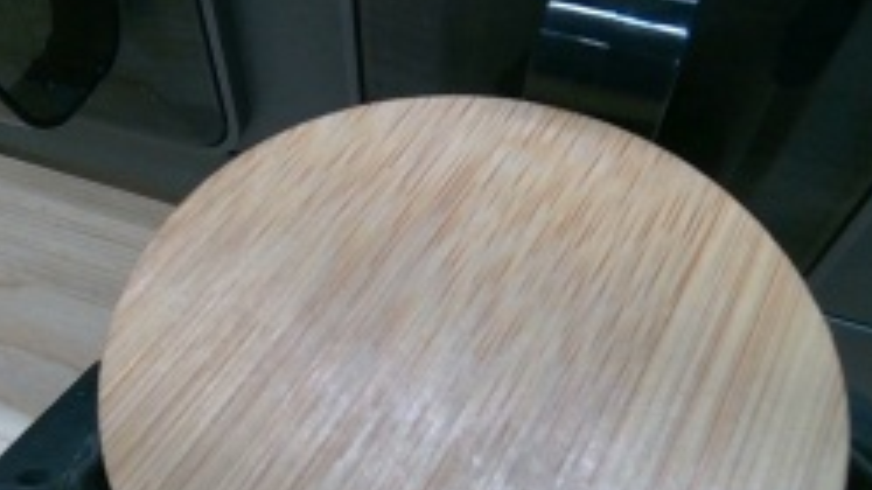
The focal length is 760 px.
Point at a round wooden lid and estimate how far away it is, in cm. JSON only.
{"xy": [474, 407], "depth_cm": 5.9}
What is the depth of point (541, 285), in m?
0.07
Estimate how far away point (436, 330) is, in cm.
6.3
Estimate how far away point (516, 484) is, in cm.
5.6
